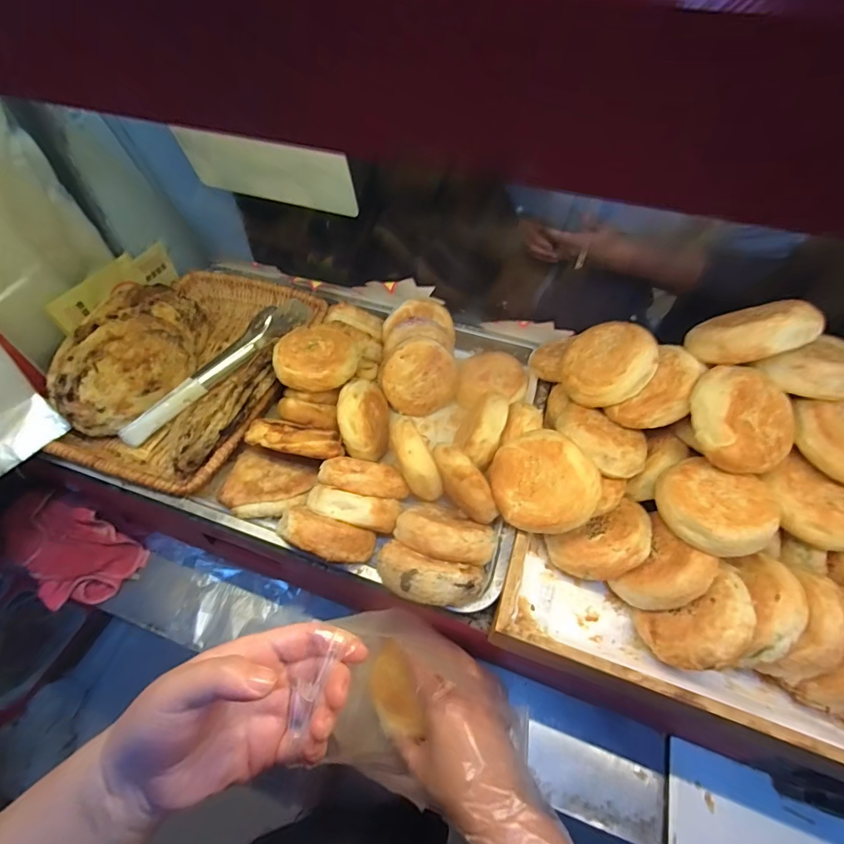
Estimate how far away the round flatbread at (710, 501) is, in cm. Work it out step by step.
Opposite edges: (656, 506), (779, 506)
Physical size ≈ 11.5 cm
Size in pixels = 779 - 656 = 123 px
Focal length ≈ 440 px
Distance = focal length * physical size / size in pixels = 440 * 11.5 / 123 = 41.1 cm
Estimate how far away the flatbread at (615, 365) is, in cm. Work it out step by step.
Opposite edges: (561, 365), (657, 365)
Physical size ≈ 10.5 cm
Size in pixels = 657 - 561 = 96 px
Distance = focal length * physical size / size in pixels = 440 * 10.5 / 96 = 48.1 cm
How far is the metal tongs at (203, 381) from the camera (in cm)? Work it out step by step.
Opposite edges: (119, 438), (303, 303)
Physical size ≈ 29.7 cm
Size in pixels = sqrt((303 - 119)^2 + (438 - 303)^2) = 228 px
Distance = focal length * physical size / size in pixels = 440 * 29.7 / 228 = 57.3 cm
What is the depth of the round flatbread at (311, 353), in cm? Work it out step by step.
Opposite edges: (272, 357), (360, 357)
Physical size ≈ 10.5 cm
Size in pixels = 360 - 272 = 88 px
Distance = focal length * physical size / size in pixels = 440 * 10.5 / 88 = 52.5 cm
